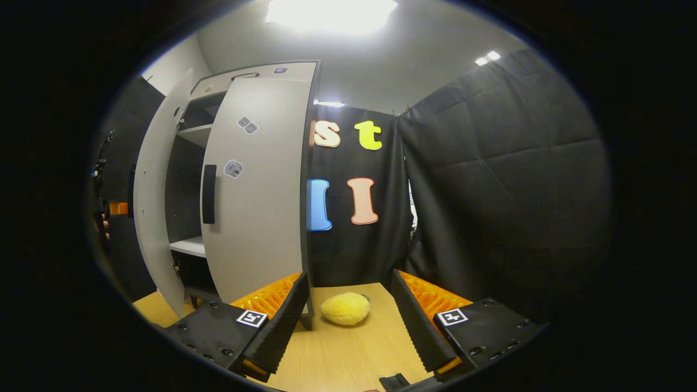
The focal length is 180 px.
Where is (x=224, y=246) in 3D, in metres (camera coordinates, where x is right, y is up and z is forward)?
(-0.316, -0.137, 0.342)

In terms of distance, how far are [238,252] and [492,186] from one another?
887 millimetres

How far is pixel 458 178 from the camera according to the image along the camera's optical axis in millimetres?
675

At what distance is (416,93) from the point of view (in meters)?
1.458

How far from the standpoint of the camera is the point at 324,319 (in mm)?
520

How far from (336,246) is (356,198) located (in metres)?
0.332

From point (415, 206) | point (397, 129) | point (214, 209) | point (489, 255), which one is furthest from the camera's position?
point (397, 129)

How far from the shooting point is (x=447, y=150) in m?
0.740

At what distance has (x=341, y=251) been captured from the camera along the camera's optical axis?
93.6 cm

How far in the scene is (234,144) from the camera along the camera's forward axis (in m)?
0.356

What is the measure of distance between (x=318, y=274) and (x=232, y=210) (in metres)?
0.715

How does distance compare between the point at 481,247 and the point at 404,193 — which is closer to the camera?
the point at 481,247

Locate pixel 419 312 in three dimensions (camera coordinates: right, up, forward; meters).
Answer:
(0.043, -0.078, 0.076)

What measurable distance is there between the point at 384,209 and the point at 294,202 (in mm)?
728

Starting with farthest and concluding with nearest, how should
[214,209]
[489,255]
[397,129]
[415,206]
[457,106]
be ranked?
1. [397,129]
2. [415,206]
3. [457,106]
4. [489,255]
5. [214,209]

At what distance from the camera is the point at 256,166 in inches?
14.83

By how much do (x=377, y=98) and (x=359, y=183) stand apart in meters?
1.174

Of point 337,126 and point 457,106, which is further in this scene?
point 337,126

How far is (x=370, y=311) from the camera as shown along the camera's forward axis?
596 mm

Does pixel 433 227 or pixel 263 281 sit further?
pixel 433 227

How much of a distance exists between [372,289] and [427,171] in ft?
2.674

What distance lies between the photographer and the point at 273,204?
1.279 feet

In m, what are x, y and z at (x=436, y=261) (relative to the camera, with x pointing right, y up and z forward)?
(0.459, -0.370, 0.761)
